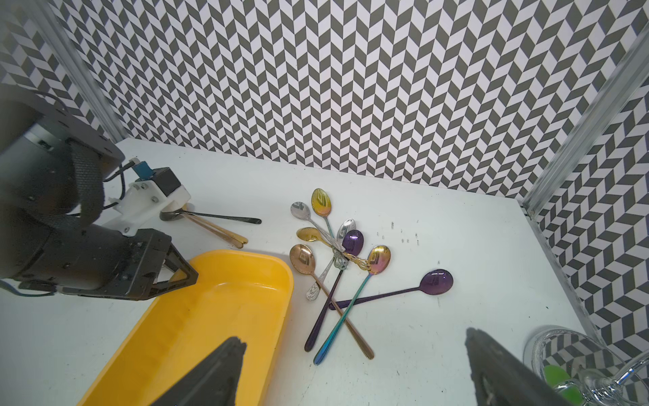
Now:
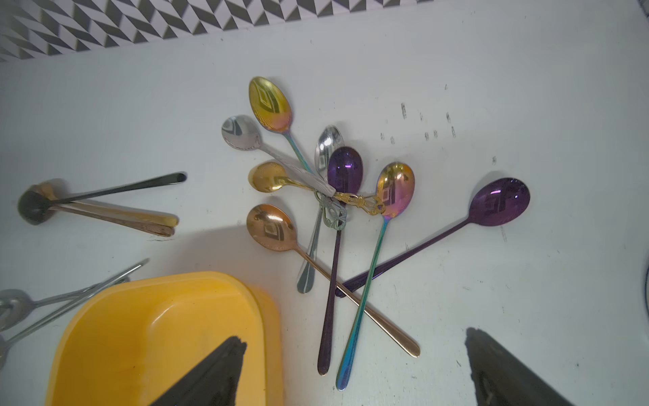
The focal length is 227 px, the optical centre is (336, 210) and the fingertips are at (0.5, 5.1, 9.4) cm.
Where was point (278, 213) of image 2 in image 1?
[309, 251]
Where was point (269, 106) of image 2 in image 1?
[321, 202]
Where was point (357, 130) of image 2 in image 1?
[364, 227]
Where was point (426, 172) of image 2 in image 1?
[398, 257]
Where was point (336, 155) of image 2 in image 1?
[350, 232]
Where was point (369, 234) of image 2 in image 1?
[358, 280]
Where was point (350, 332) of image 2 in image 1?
[331, 332]
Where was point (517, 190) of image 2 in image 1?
[445, 274]
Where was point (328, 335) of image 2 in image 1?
[317, 329]
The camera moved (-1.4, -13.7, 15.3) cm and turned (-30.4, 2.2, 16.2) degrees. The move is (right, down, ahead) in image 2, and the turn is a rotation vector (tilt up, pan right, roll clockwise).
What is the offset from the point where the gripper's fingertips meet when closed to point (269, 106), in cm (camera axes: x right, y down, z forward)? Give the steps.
In image 1: (321, 202)
Lens distortion: small, but non-square pixels can throw off triangulation
Depth by eye ≈ 28.2 cm
Right of the camera ≈ -8.4 cm
Down from the camera ≈ -12.1 cm
From the fingertips = (right, down, depth) - fingertips = (-8.4, -12.1, 28.2) - (0.5, 5.1, 9.4) = (-8.9, -17.2, 18.8) cm
If I closed now, would that point be between the fingertips? no
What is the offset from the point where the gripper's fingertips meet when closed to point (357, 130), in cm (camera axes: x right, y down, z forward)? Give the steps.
In image 1: (364, 227)
Lens distortion: small, but non-square pixels can throw off triangulation
Depth by eye ≈ 28.4 cm
Right of the camera ≈ 2.6 cm
Down from the camera ≈ -9.4 cm
From the fingertips = (right, down, depth) - fingertips = (2.6, -9.4, 28.4) - (0.5, 5.1, 9.4) = (2.1, -14.5, 19.0) cm
If I closed now, would that point be between the fingertips? no
